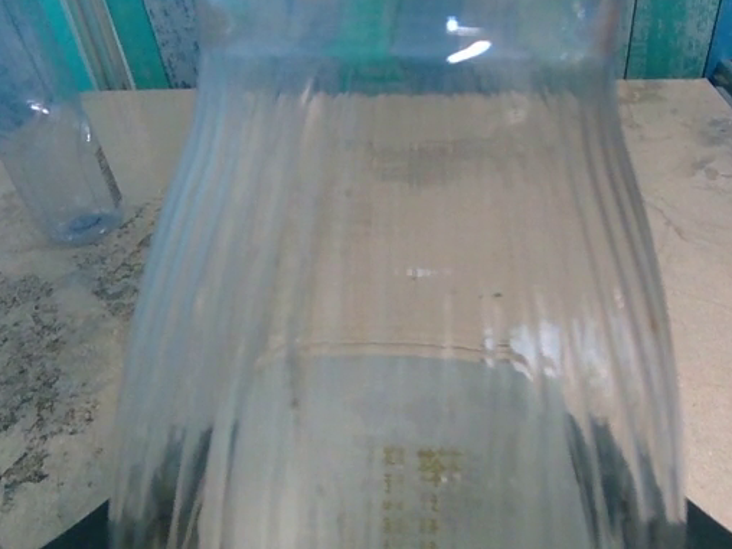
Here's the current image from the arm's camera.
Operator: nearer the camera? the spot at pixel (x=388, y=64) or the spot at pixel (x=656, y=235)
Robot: spot at pixel (x=388, y=64)
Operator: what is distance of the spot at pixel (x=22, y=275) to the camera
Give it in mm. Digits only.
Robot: 363
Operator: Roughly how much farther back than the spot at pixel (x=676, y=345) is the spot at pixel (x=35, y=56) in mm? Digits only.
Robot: 72
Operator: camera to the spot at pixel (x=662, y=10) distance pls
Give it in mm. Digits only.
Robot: 553
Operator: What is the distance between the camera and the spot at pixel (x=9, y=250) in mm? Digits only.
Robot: 391
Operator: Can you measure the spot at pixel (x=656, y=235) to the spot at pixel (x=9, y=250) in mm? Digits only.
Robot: 420
